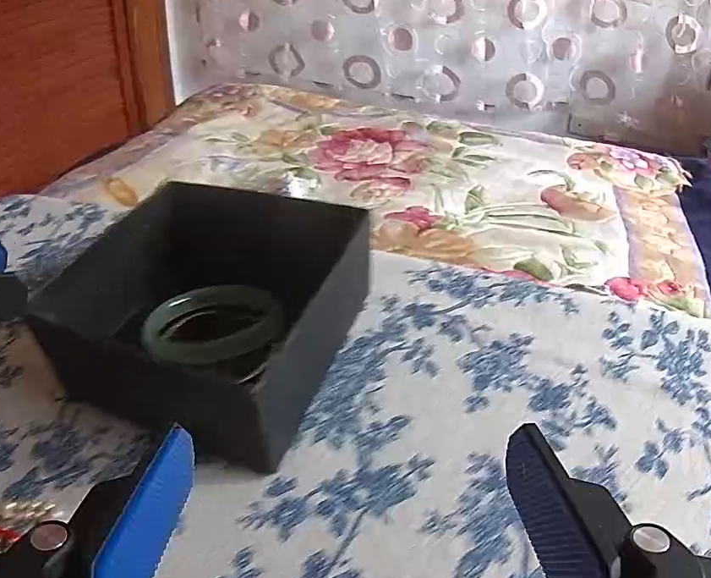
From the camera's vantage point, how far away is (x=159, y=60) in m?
2.070

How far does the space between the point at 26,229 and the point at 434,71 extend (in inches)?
72.47

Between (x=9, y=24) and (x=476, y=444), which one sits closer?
(x=476, y=444)

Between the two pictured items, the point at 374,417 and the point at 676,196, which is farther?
the point at 676,196

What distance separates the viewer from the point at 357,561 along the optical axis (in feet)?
0.569

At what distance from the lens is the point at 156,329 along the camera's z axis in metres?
0.251

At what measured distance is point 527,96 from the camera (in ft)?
6.127

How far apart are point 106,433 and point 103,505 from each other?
0.158 m

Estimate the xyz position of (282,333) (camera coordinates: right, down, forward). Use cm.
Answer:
(-3.5, 2.2, 25.0)

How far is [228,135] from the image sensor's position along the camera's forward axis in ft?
3.900

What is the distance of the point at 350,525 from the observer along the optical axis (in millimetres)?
186

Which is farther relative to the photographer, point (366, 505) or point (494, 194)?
point (494, 194)

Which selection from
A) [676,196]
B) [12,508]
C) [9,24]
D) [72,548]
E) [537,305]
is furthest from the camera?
[676,196]

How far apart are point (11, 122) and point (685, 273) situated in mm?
1364

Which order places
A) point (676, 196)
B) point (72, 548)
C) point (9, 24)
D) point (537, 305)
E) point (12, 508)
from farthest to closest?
point (676, 196) → point (9, 24) → point (537, 305) → point (12, 508) → point (72, 548)

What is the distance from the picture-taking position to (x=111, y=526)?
0.073 meters

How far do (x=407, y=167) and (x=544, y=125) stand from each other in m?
1.123

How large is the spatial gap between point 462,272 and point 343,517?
175mm

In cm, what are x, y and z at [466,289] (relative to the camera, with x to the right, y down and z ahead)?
(6.5, 0.0, 30.1)

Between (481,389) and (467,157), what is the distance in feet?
3.224

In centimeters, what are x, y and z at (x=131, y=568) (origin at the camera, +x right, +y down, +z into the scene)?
(-3.7, 4.6, 7.1)

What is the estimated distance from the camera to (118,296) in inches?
10.37

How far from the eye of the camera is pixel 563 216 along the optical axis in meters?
0.944
